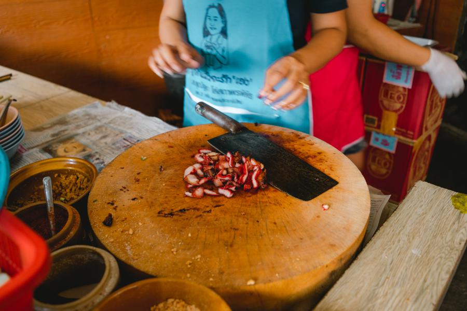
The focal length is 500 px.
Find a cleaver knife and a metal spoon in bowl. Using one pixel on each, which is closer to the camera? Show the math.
Cleaver knife: pixel (269, 156), depth ≈ 81.4 cm
Metal spoon in bowl: pixel (49, 202), depth ≈ 67.1 cm
Compare the depths: 67.1 < 81.4
Closer: metal spoon in bowl
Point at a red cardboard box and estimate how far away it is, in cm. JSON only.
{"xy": [399, 103], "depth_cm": 148.1}
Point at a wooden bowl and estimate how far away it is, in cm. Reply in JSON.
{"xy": [49, 169], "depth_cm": 81.9}
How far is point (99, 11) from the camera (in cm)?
172.8
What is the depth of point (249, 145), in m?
0.847
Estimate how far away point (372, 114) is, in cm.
156.0
